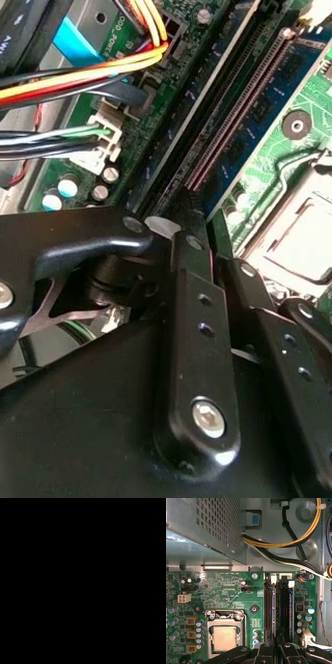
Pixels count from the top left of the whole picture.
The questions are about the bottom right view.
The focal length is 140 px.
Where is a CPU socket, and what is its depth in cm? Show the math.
Location: (225, 634)
Edges: (207, 634), (246, 631)
Span in the image = sqrt((246 - 207)^2 + (634 - 631)^2) = 39 px
Real span ≈ 5.0 cm
Distance from the camera = focal length * real span / span in the image = 140 * 5.0 / 39 = 17.9 cm
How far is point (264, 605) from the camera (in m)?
0.164
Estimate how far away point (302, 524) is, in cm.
18.9
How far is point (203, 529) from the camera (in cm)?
6.6
